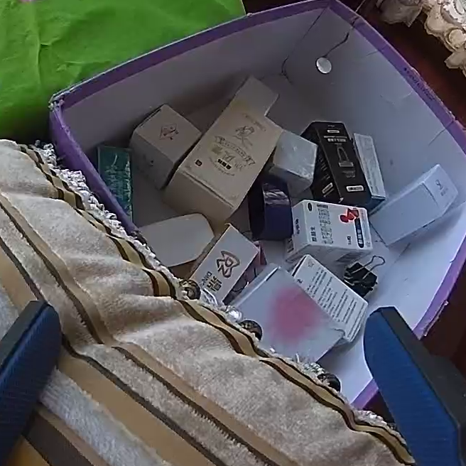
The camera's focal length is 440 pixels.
In this image, is the white box located at x=165, y=138 narrower than 90 mm? Answer yes or no.
Yes.
Quick one: depth of the striped cushion in millimeters?
Looks like 83 mm.
